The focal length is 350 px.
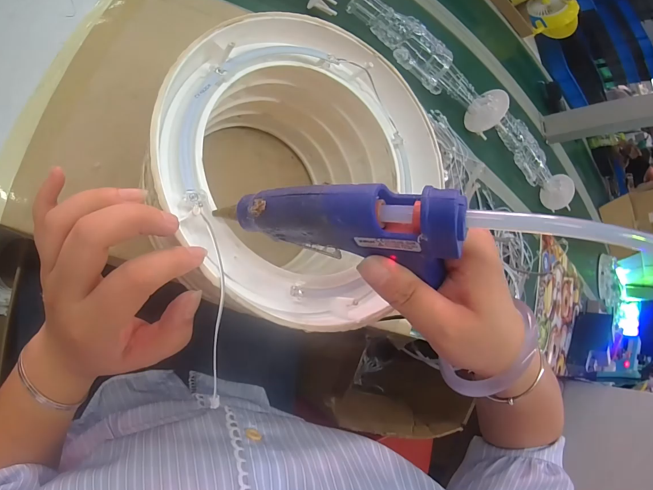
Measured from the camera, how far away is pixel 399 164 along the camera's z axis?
0.281 metres

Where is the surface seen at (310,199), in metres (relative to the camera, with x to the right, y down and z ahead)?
(-0.006, -0.019, 0.149)

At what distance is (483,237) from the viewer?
159 millimetres

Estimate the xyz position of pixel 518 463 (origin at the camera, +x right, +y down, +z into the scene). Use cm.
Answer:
(17.3, 17.2, 22.2)

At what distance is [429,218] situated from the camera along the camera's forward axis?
12.7 centimetres

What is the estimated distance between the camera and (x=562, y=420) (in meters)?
0.244

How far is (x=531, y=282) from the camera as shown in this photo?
712mm

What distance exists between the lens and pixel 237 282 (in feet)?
0.678

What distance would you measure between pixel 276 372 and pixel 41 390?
445 mm

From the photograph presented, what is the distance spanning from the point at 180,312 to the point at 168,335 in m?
0.013

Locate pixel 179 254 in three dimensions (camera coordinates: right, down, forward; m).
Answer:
(-0.065, 0.003, 0.147)

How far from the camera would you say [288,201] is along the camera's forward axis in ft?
0.504

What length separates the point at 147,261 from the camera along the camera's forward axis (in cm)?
13.1

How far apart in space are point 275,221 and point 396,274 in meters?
0.060

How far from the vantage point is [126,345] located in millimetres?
153
